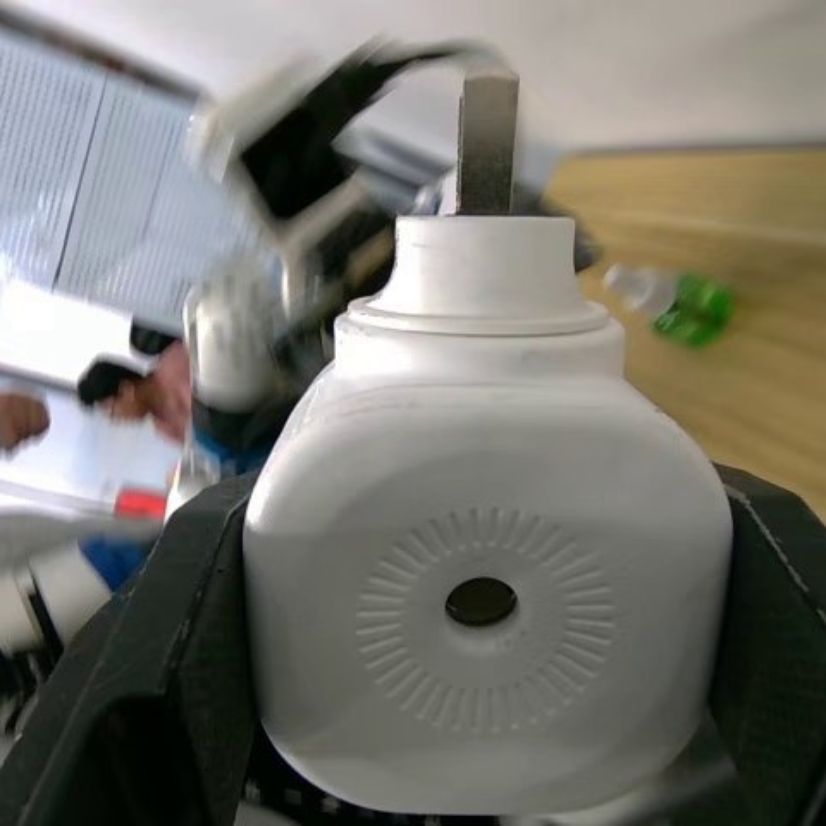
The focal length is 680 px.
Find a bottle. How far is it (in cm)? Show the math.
Position in the image: (689, 308)
Opposite edges: (654, 325), (678, 272)
Size in the image = √((678 − 654)² + (325 − 272)²) = 58 px
Real size ≈ 3.3 cm
Depth = focal length × real size / size in the image = 680 × 3.3 / 58 = 38.7 cm
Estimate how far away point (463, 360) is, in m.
0.074
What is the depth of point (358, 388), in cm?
7.8
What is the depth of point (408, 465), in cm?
7.1
